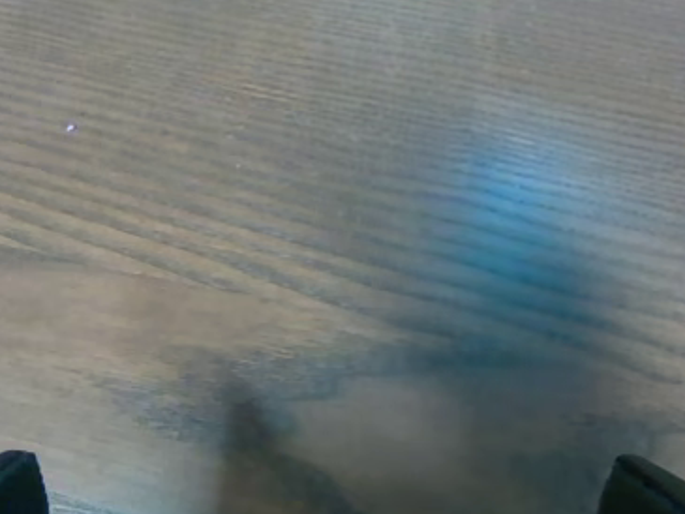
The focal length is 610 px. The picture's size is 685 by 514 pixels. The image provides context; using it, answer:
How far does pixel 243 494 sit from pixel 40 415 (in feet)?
0.208

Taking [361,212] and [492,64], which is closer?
[361,212]

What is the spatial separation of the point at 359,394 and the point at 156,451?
2.33 inches

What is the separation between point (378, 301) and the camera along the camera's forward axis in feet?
0.617

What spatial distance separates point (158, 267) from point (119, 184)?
0.035 m

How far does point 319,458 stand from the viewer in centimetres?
16.8

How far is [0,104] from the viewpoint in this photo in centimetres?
21.8

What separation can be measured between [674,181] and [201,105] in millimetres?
166

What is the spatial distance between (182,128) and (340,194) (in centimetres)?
6.2

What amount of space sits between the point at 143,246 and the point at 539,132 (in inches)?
5.55

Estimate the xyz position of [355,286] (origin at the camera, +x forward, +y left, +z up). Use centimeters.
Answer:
(19.0, -0.4, -0.9)

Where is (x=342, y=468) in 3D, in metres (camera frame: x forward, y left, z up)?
(0.166, 0.000, -0.058)

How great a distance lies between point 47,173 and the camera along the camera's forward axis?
0.674 feet

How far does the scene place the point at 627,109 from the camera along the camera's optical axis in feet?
0.732

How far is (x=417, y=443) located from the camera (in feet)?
0.557

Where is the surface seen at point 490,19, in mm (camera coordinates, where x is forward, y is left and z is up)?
(241, -57, 92)

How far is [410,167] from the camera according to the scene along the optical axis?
210 mm

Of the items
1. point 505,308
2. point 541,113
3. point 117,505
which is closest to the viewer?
point 117,505

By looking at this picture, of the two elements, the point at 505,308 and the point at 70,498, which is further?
the point at 505,308

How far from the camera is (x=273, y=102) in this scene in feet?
0.724

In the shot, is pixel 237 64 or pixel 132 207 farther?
pixel 237 64

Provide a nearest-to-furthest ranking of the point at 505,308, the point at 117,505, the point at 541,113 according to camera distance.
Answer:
the point at 117,505, the point at 505,308, the point at 541,113

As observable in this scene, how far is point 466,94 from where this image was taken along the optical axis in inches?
8.82
